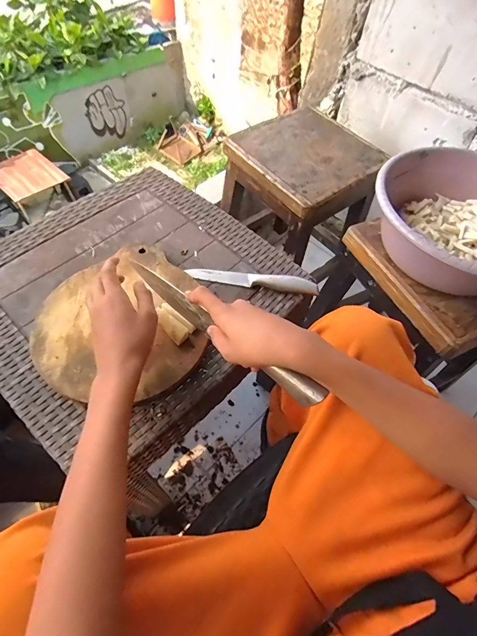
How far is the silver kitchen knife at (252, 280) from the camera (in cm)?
53.5
